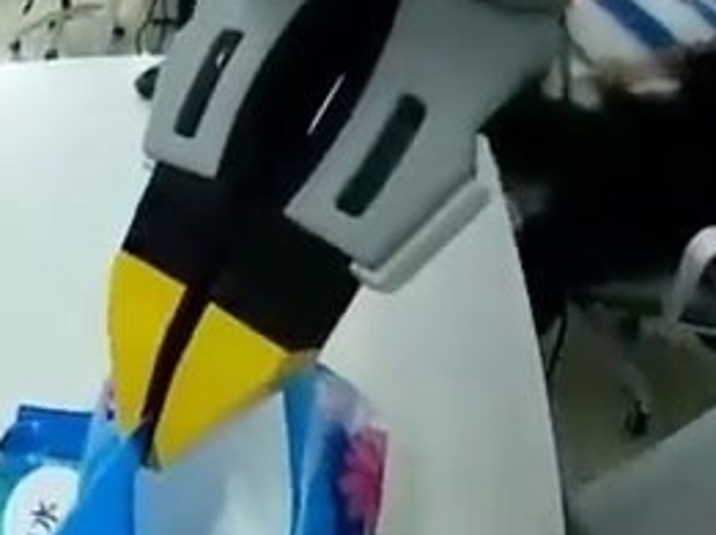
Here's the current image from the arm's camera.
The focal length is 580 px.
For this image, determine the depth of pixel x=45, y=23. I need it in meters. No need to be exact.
In this image, the depth of pixel x=45, y=23 is roughly 2.51 m.

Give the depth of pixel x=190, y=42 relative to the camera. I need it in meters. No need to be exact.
The z-distance from the camera to pixel x=190, y=42 is 0.12 m.

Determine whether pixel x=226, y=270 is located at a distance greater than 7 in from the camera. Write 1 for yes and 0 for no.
0

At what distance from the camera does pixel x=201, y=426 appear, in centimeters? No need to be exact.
Pixel x=201, y=426 appears at a camera distance of 12 cm.

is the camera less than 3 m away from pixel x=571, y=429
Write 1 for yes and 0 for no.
1

